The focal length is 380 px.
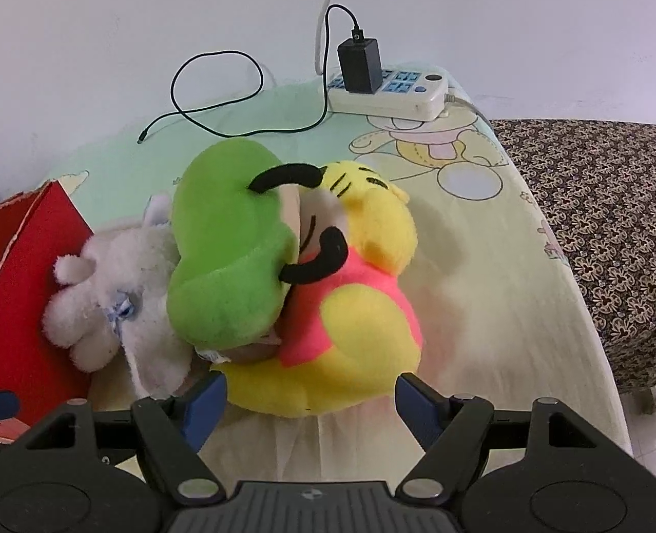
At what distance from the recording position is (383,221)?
0.210 meters

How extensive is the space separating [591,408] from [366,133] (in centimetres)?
35.1

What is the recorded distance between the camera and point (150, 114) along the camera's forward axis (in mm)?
601

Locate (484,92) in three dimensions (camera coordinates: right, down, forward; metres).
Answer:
(0.273, -0.305, 0.581)

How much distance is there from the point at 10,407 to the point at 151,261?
13.2 centimetres

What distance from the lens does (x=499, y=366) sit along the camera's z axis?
21.8 cm

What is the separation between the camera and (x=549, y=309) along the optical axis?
236 mm

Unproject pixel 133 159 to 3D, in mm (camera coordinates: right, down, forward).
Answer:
(-281, -160, 493)

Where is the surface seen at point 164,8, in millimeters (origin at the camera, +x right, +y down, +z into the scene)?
(-259, -424, 478)

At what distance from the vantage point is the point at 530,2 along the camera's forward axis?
0.441 meters

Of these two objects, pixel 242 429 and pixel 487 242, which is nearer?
pixel 242 429

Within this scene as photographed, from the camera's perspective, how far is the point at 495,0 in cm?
45.2

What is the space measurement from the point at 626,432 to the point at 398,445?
151mm

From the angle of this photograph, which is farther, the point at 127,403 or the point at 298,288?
the point at 127,403

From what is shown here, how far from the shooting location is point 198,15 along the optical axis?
0.494 m

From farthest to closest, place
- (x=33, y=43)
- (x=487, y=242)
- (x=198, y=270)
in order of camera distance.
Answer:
(x=33, y=43) > (x=487, y=242) > (x=198, y=270)

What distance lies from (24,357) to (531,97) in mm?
777

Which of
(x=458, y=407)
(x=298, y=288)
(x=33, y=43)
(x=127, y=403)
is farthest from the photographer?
(x=33, y=43)

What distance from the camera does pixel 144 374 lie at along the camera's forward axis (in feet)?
0.640

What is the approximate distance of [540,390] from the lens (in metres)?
0.202

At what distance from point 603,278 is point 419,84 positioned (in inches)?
12.77

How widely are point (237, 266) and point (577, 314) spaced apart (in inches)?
8.97

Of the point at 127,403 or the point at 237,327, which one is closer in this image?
the point at 237,327
